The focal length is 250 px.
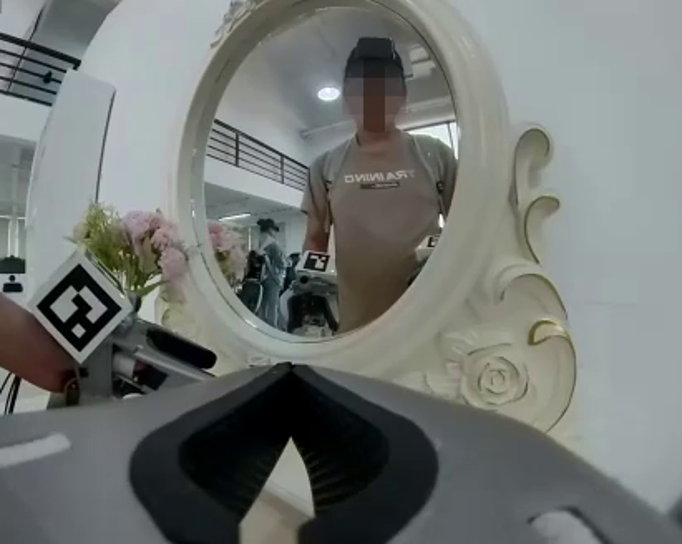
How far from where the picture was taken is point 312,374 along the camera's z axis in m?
0.10

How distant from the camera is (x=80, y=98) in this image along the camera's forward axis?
550 millimetres

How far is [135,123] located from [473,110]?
0.95 meters

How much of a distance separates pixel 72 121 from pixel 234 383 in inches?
50.94

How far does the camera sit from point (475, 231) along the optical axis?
226 millimetres

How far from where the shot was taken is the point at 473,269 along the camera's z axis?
0.23 meters

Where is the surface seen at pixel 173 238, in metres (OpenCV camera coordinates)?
(-0.269, -0.052, 0.345)

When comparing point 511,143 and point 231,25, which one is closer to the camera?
point 511,143

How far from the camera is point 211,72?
0.35 metres

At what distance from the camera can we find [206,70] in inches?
13.62

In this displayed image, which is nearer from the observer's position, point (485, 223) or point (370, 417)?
point (370, 417)

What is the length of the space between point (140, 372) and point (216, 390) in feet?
0.53

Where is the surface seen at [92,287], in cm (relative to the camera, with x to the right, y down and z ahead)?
(-18.5, 1.7, 13.4)

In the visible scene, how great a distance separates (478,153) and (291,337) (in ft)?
1.02

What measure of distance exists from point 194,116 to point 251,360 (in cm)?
45.9

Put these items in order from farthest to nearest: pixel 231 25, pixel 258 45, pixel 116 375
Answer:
1. pixel 258 45
2. pixel 231 25
3. pixel 116 375

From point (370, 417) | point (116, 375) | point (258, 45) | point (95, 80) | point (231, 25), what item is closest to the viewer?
point (370, 417)

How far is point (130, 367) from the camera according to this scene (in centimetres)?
16.0

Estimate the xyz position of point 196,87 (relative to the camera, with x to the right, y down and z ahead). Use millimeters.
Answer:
(-266, -358, 355)

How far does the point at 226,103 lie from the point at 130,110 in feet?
2.01

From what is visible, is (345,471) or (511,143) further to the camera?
(511,143)

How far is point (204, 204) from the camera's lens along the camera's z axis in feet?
1.40

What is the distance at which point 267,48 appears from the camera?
354 millimetres
